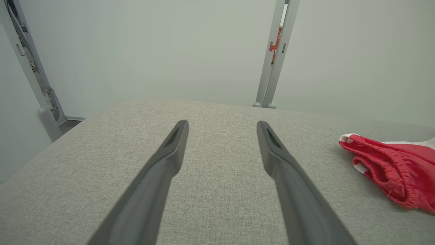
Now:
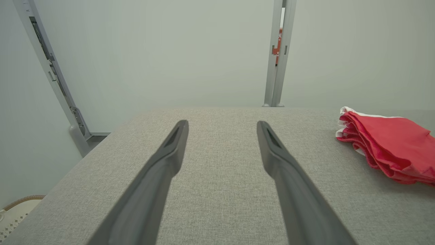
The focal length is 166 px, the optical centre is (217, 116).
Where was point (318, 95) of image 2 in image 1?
[311, 99]
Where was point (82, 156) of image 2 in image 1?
[52, 140]
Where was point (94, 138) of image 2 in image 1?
[69, 122]
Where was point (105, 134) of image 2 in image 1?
[80, 120]
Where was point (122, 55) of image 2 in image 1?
[105, 34]
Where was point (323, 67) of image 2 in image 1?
[319, 71]
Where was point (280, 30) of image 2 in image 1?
[280, 28]
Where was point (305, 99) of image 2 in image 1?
[297, 101]
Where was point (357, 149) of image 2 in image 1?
[353, 165]
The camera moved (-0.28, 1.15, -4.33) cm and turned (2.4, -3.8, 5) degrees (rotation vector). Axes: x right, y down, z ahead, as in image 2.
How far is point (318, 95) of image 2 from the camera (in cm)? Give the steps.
Match in image 1: (311, 99)
Lens distortion: small
With the camera's turn undone = (311, 99) rotated by (-2.4, 3.8, -5) degrees = (324, 97)
Disparity in x = 324 - 318 = 6 px, too small to triangulate
Depth by eye ~ 76.3 cm
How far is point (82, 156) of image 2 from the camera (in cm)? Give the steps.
Match in image 1: (52, 140)
Lens distortion: too large to triangulate
Depth by eye ~ 71.7 cm
